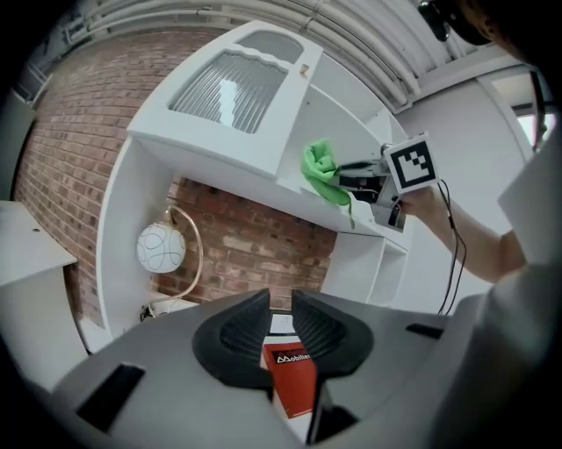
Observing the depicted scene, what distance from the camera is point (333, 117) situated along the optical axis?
34.8 centimetres

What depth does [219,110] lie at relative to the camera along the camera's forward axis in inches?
7.39

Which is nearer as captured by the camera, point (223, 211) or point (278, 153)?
point (278, 153)

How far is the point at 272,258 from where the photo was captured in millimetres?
571

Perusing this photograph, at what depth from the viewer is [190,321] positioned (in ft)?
0.151

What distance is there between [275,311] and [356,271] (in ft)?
1.191

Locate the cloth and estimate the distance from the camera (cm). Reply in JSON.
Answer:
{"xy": [323, 170], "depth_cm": 22.4}

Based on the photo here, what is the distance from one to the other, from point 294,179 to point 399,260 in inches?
24.60

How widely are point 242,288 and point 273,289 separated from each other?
142 mm

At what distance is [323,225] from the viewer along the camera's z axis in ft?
1.828

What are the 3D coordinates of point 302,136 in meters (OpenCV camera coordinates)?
(0.090, -0.364, 0.485)

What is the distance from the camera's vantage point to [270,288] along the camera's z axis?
574mm

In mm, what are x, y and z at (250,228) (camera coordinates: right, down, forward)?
(-122, 17, 534)

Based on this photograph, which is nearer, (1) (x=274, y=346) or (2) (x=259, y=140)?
(2) (x=259, y=140)

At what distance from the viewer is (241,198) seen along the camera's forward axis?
0.516m

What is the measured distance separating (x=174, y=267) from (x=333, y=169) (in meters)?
0.435

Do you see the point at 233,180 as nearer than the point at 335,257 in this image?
Yes

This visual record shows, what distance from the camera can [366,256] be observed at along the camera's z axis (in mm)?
424
